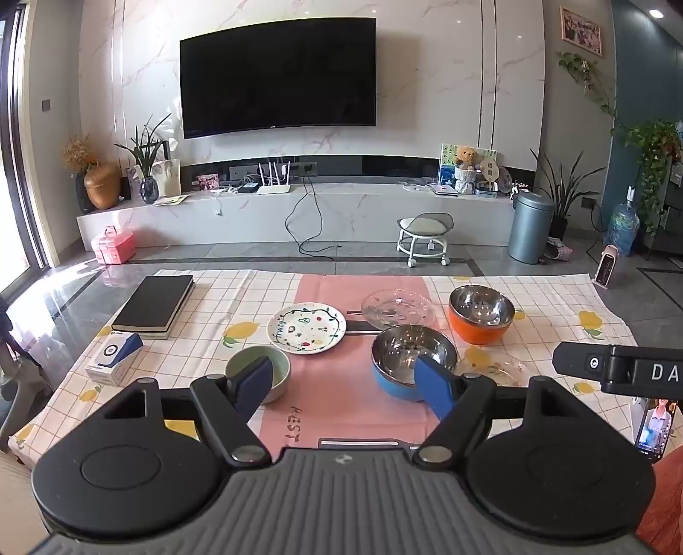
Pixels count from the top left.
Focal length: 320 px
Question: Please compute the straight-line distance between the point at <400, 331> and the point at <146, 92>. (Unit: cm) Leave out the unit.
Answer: 230.2

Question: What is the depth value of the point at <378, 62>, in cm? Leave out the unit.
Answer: 155.4

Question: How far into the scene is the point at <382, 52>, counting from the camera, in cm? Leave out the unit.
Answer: 151.8

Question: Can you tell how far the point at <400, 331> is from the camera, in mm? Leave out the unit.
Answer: 477

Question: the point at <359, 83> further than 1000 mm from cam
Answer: yep

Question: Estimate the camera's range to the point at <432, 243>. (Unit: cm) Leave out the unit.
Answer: 176.5

